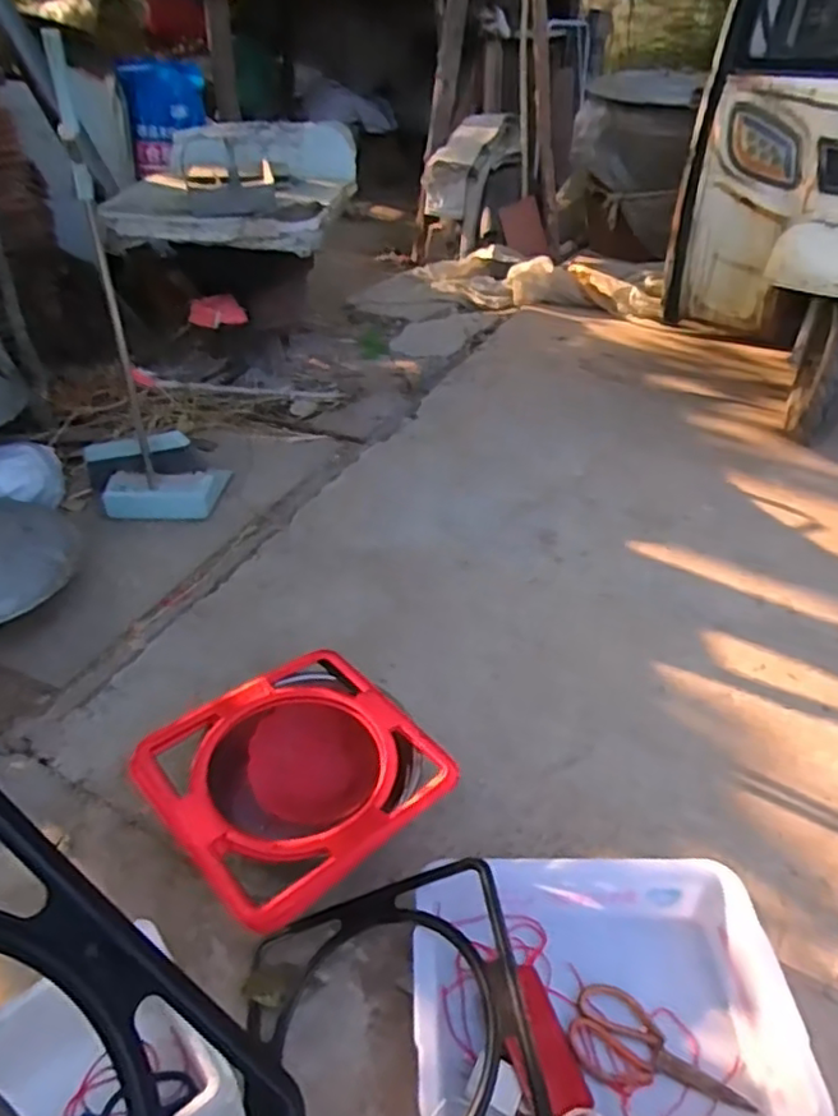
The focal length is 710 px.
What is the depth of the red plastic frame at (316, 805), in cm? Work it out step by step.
Endpoints: (190, 861), (389, 697)
Physical span ~ 35.8 cm
Span in the image = sqrt((389 - 190)**2 + (861 - 697)**2) = 258 px
Depth = focal length * physical span / span in the image = 710 * 35.8 / 258 = 98.5 cm
